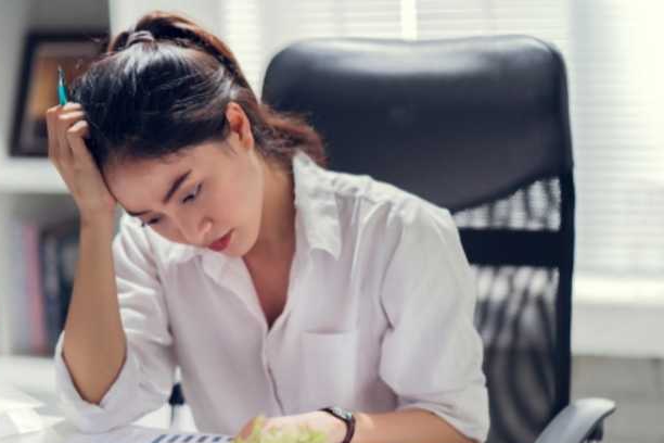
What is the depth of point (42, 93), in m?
4.190
